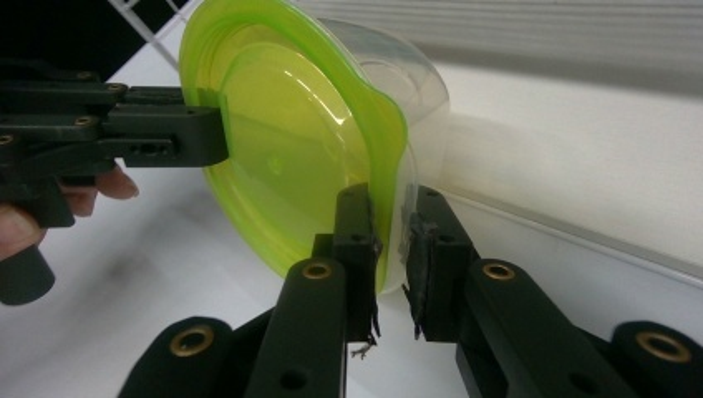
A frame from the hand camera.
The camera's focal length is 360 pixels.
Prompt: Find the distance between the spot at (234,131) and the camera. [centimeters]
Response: 14.3 cm

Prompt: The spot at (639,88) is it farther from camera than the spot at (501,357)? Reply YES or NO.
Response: YES

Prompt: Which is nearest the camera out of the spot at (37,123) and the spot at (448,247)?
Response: the spot at (448,247)

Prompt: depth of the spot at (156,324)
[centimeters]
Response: 21.5 cm

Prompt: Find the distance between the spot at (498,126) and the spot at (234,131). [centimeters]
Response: 13.2 cm

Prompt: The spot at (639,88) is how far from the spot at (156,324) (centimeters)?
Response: 28.9 cm

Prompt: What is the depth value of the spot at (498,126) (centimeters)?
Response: 18.9 cm

